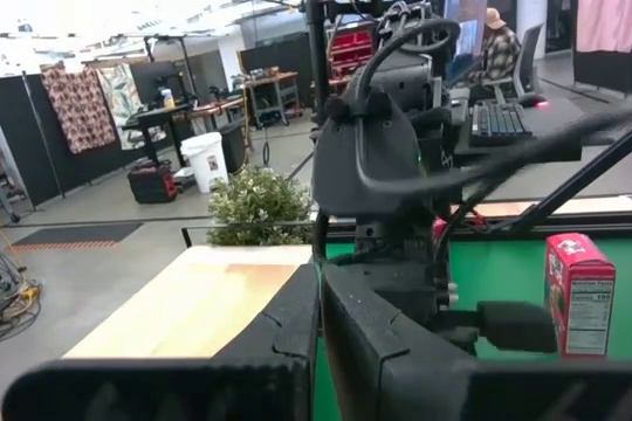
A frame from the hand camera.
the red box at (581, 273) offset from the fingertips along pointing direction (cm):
24.7
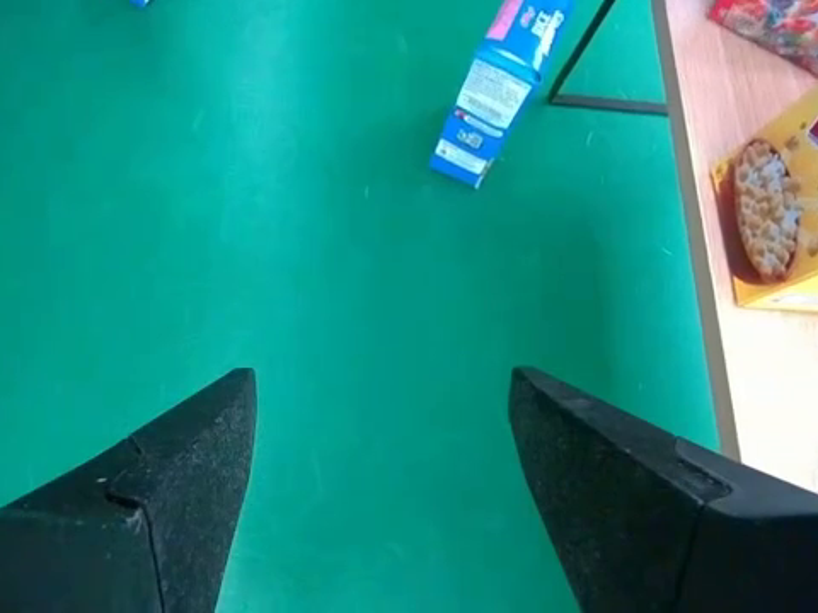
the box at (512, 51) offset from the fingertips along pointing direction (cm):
24.2
